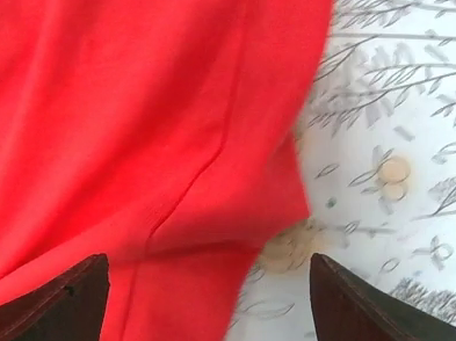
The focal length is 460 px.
Q: Relative to the gripper, how far over to the left or right is the red cloth at pixel (67,91)?
Options: right 6 cm | left 6 cm
A: left 6 cm
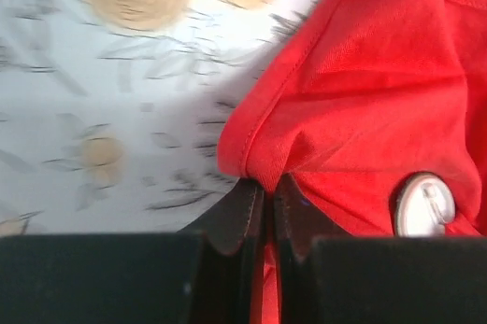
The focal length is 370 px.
Q: Relative to the gripper, how far over to the left or right is the red cloth at pixel (433,62)?
Options: left 7 cm | right 7 cm
A: right 7 cm
